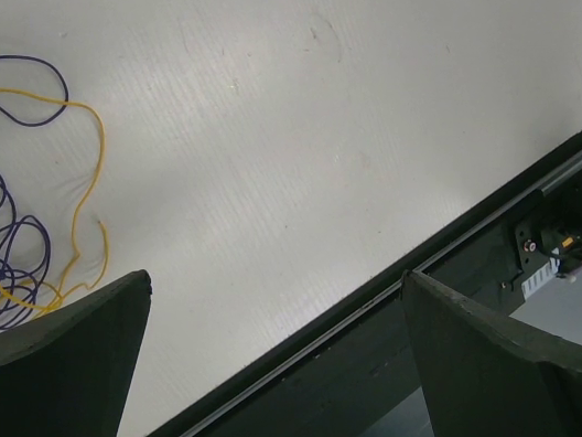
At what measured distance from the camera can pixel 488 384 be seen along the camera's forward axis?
88 millimetres

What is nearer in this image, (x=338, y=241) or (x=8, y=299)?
(x=8, y=299)

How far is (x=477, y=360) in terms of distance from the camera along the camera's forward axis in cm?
9.3

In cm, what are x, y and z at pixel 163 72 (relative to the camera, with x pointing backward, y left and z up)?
(-30.8, 9.1, 10.4)

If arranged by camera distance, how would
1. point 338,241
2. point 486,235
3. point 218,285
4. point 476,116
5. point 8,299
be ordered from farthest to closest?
1. point 486,235
2. point 476,116
3. point 338,241
4. point 218,285
5. point 8,299

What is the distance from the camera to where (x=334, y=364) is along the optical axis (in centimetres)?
44.0

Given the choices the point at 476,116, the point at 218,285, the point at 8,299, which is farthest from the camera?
the point at 476,116

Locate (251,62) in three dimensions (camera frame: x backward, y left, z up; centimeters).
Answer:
(-33.4, 3.0, 11.9)

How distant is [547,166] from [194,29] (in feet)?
1.418

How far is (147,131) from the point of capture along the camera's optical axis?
12.31 inches

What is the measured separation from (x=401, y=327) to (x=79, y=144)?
0.358 m

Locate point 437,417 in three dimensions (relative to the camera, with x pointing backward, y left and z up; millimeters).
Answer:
(-117, -40, -55)

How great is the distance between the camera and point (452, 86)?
423mm

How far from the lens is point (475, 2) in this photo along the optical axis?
1.349 feet

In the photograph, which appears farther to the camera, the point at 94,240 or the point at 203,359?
the point at 203,359

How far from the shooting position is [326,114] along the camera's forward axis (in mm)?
372

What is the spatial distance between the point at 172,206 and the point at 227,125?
0.076 meters

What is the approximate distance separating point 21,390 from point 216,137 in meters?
0.278

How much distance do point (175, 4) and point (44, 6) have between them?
0.083 m

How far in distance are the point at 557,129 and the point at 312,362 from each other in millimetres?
383

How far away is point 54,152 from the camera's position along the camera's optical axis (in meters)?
0.290

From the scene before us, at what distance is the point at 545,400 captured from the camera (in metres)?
0.070

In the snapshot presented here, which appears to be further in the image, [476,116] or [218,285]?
[476,116]
